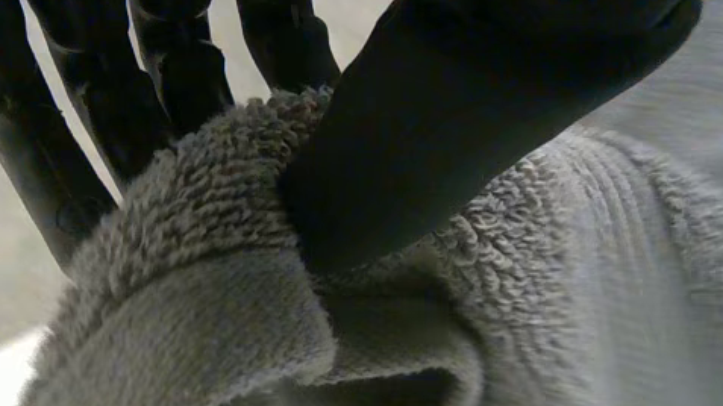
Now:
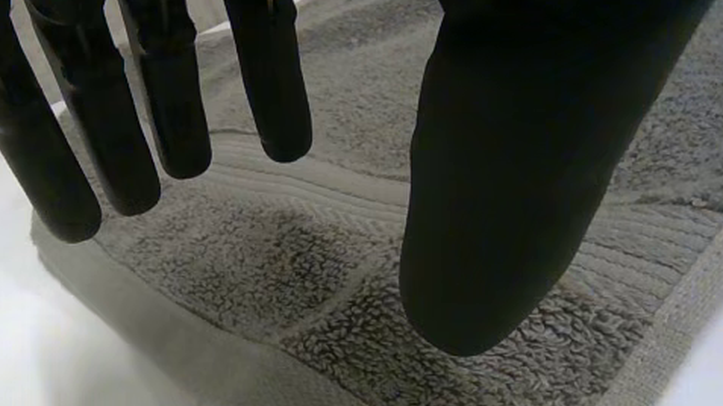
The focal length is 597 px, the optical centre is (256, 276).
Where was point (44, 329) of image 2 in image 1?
out of view
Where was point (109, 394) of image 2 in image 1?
out of view
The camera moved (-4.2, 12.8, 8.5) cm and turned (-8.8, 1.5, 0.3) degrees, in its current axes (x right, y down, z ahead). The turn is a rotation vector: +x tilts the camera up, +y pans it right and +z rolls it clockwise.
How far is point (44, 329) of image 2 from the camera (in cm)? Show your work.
Match in image 1: out of view, so can't triangulate
Depth: about 22.3 cm
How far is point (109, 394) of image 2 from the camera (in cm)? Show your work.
Match in image 1: out of view, so can't triangulate
Depth: about 17.9 cm
